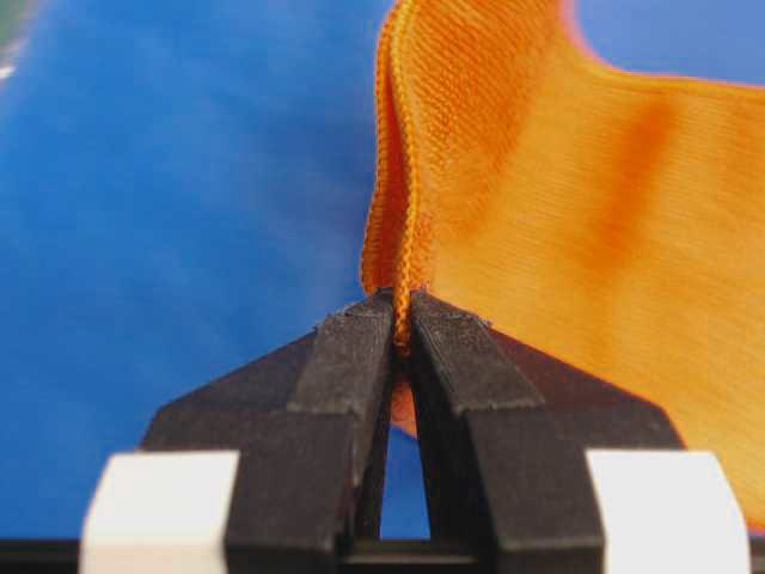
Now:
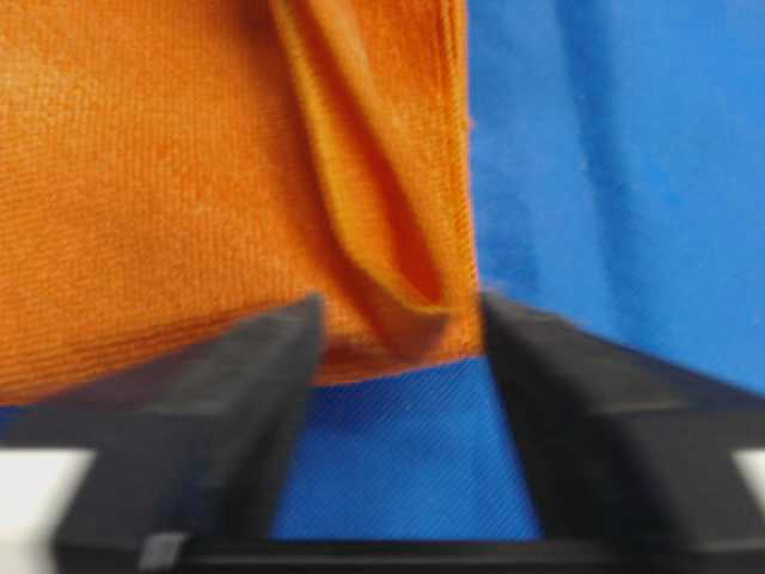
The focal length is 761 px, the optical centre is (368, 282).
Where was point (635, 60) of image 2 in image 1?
out of view
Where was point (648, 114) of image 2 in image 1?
out of view
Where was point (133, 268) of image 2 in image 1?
out of view
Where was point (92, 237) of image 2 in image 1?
out of view
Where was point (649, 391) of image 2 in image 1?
on the gripper
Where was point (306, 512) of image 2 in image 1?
out of view
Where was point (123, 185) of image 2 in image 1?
out of view
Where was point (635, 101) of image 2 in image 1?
out of view
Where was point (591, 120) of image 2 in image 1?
out of view
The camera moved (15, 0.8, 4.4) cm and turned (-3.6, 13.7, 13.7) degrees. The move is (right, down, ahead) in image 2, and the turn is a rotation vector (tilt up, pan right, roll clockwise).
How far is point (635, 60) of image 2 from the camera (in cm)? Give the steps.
In image 1: out of view, so can't triangulate
Depth ≈ 22.0 cm
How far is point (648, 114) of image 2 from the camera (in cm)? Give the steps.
In image 1: out of view, so can't triangulate
Depth ≈ 21.6 cm
